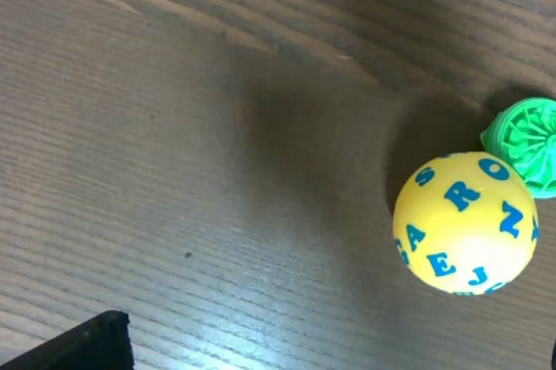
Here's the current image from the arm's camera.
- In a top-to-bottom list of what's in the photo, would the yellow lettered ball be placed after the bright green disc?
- Yes
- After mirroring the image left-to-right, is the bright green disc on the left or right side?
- Left
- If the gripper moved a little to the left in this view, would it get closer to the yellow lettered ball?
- No
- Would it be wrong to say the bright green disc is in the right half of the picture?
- No
